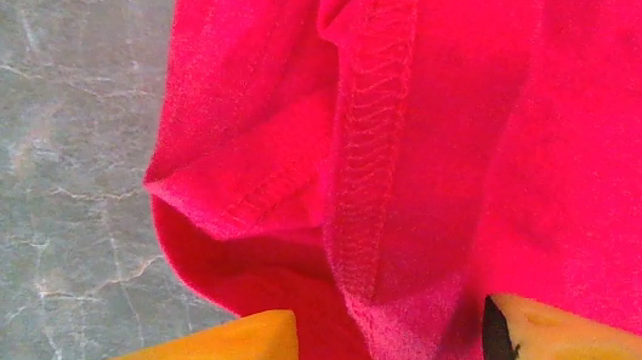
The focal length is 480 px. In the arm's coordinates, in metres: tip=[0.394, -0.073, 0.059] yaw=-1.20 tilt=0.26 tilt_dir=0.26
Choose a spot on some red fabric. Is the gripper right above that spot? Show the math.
Red fabric: pixel (564, 149)
Where the gripper would land: (388, 307)
Error right in the picture ≈ 0.046 m
Error up in the picture ≈ 0.027 m
Picture right, in the arm's axes = (cos(yaw), sin(yaw)) = (cos(-1.20), sin(-1.20)) = (0.362, -0.932)
Picture up, in the arm's axes = (-sin(yaw), cos(yaw)) = (0.932, 0.362)
Move = error right × picture right + error up × picture up = 0.046 × (0.362, -0.932) + 0.027 × (0.932, 0.362) = (0.042, -0.033) m
Goal = tip + move = (0.394, -0.073) + (0.042, -0.033) = (0.436, -0.106) m
Distance to move = √(0.042² + (-0.033)²) = 0.053 m
Lined up (within 0.02 m)? 0.053 ≥ 0.02, so no
